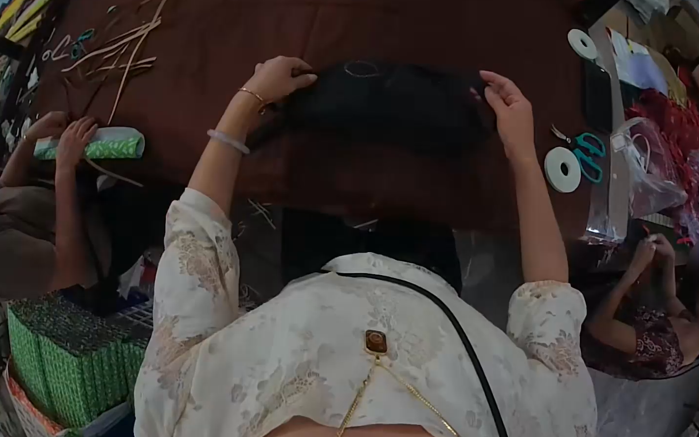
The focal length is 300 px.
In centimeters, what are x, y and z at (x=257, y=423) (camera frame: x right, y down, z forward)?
(-5.9, 12.7, 15.0)

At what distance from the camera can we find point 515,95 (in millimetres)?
343

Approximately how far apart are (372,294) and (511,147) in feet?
0.897

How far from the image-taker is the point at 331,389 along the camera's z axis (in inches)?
7.11

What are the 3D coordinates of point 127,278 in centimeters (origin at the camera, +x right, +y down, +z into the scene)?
(-72.2, 18.0, 76.7)

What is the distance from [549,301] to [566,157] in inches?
11.88

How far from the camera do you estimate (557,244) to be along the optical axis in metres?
0.351

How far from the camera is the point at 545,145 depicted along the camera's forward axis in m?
0.450

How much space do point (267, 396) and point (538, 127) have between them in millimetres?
579

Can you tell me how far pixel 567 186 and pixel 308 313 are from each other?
49.8cm

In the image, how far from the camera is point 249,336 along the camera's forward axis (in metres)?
0.215

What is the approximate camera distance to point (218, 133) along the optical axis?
0.351 m

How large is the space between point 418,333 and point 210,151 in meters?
0.320

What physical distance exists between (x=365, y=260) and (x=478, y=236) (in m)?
0.961

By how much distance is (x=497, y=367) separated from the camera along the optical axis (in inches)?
7.78

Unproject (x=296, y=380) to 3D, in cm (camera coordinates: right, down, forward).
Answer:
(-3.7, 11.0, 18.2)

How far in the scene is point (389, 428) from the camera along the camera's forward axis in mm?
152

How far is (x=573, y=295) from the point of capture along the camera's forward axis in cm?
31.4
